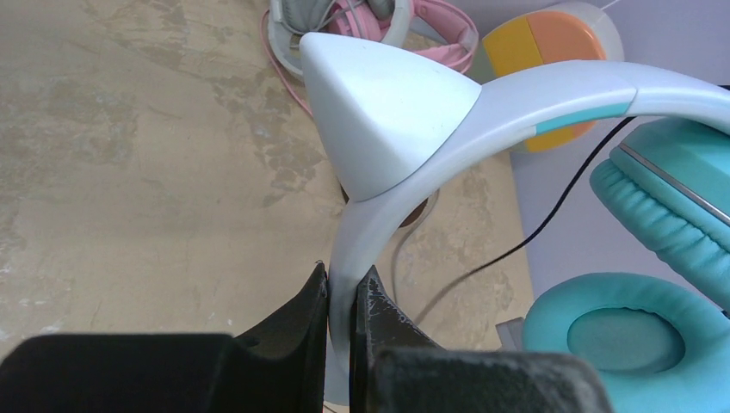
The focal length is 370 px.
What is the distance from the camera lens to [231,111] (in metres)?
0.456

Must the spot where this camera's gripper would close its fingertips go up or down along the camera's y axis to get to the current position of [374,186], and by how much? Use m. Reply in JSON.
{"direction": "up", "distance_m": 0.031}

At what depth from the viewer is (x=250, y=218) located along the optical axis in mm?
445

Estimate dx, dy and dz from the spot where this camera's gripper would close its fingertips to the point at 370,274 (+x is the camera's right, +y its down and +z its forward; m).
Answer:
(0.008, -0.004, -0.030)

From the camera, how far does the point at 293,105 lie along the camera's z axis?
1.673 feet

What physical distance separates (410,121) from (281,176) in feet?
1.333

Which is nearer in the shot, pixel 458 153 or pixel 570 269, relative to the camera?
pixel 458 153

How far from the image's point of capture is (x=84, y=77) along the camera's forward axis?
36.9cm

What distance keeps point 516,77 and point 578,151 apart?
75.7 cm

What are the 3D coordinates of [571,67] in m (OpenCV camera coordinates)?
(0.053, -0.037, 0.096)

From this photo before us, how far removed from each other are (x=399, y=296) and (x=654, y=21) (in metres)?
0.668

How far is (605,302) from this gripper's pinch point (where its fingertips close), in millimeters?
127

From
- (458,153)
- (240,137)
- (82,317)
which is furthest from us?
(240,137)

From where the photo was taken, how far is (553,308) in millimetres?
184

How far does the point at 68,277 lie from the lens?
1.092 feet

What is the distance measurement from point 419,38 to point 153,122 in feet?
1.648

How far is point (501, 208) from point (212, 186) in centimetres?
57.1

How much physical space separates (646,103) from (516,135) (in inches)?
1.27

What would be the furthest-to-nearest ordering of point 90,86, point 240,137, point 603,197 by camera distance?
point 240,137
point 90,86
point 603,197

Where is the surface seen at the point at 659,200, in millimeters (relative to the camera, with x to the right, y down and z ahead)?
(89, -3, 112)

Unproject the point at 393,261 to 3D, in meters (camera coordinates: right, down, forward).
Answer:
(0.036, 0.080, 0.568)

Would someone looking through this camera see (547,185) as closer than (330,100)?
No

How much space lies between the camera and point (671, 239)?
4.36 inches

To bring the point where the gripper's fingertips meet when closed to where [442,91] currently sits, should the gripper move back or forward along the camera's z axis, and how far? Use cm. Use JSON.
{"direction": "back", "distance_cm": 5.2}

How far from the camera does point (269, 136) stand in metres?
0.480

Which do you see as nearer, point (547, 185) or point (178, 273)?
point (178, 273)

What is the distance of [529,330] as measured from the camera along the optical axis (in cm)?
18.3
